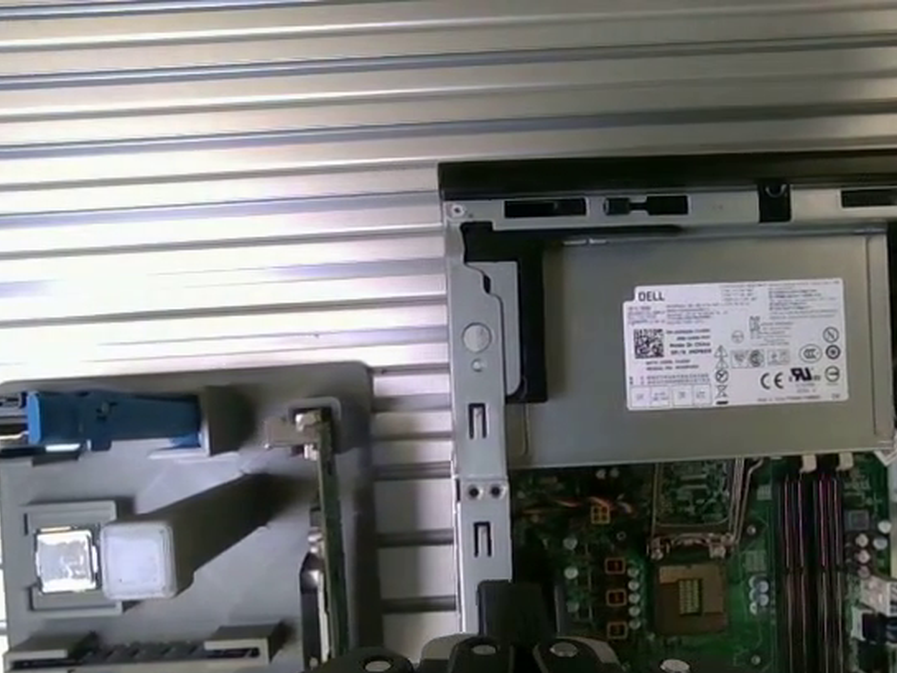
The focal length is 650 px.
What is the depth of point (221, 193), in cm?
37.5
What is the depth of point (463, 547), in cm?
20.8
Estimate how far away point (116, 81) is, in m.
0.37
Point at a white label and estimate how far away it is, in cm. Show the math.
Location: (710, 344)
Edges: (626, 349), (845, 339)
Size in the image = sqrt((845 - 626)^2 + (349 - 339)^2) = 219 px
True size ≈ 7.7 cm
Depth = focal length * true size / size in the image = 650 * 7.7 / 219 = 22.9 cm
